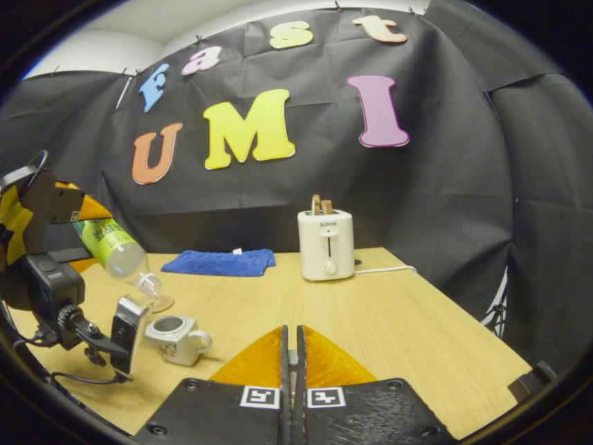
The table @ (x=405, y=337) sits 0.231 meters from the camera.
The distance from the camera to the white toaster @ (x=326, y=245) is 0.474 meters.
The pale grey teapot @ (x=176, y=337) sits 0.185 meters from the camera.
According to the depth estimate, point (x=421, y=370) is 0.156 meters from the camera.
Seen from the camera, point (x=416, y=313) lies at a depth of 0.285 meters.
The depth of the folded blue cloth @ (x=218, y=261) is 0.641 meters.
